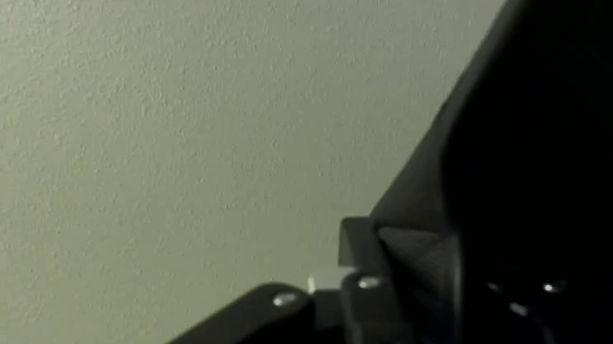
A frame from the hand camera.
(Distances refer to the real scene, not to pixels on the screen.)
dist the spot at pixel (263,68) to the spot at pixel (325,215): 20.6 centimetres
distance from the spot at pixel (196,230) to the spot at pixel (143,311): 12.1 centimetres
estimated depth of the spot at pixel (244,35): 71.0 centimetres
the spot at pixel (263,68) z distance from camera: 72.5 centimetres
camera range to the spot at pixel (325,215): 79.0 centimetres
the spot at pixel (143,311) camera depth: 73.2 centimetres
